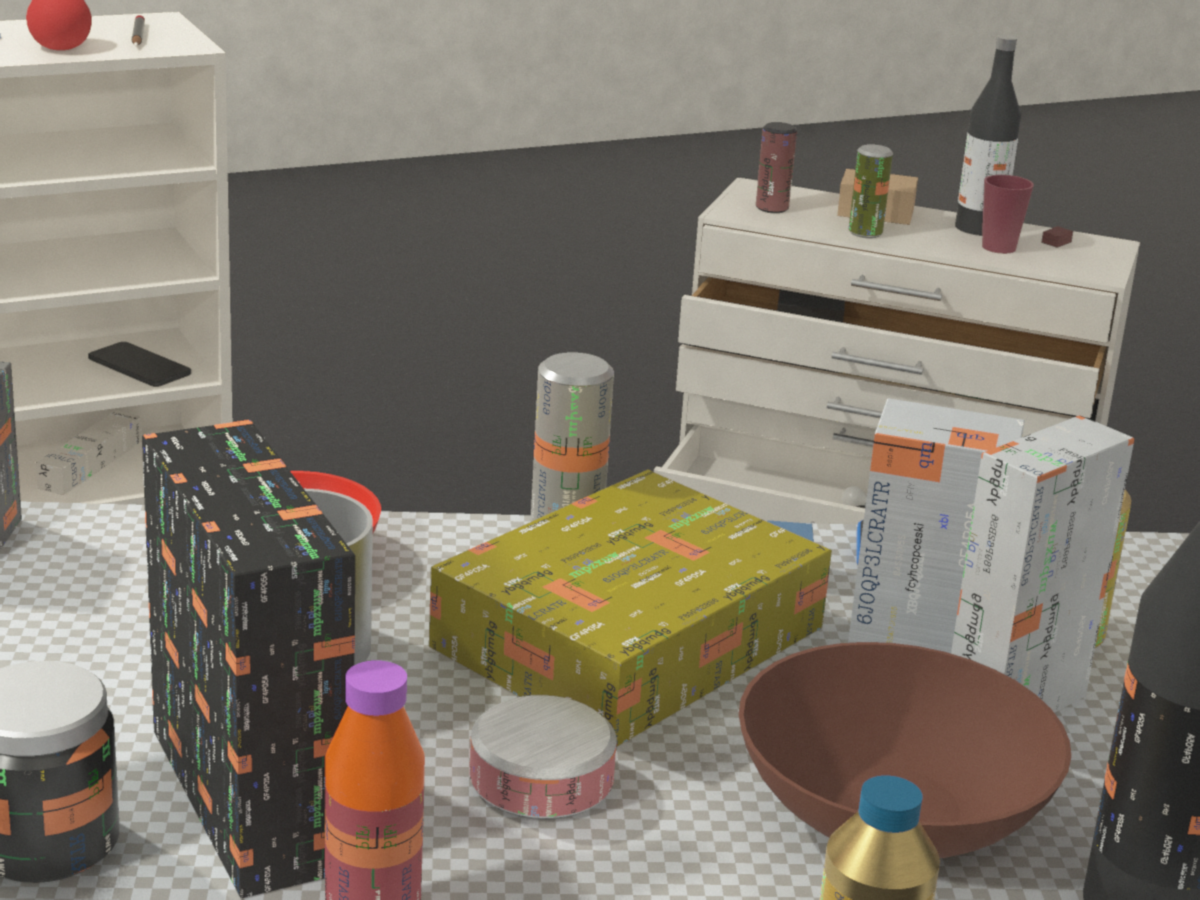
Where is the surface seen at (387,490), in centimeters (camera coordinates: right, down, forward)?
(-33.3, 6.3, 322.0)

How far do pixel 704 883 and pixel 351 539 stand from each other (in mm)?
347

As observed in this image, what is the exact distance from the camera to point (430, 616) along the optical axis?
132.9 centimetres

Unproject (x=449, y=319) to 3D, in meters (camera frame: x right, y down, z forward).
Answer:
(-0.284, -0.247, 3.881)

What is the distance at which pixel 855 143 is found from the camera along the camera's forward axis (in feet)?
16.70

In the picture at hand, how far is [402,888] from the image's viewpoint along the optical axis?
104.4 centimetres

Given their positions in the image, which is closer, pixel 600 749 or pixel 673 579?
pixel 600 749

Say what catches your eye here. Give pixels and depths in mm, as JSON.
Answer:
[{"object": "box", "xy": [629, 600], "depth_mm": 1288}]

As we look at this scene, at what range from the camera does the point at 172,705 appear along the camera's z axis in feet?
3.86

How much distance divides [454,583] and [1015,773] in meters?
0.36

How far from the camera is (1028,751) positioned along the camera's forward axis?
1210mm

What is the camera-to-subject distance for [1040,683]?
128.6 cm

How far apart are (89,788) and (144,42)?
67.10 inches

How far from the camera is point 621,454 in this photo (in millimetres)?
3389

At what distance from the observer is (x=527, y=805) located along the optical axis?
116.8cm

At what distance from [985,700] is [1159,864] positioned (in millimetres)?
185

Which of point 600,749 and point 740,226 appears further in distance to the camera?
point 740,226
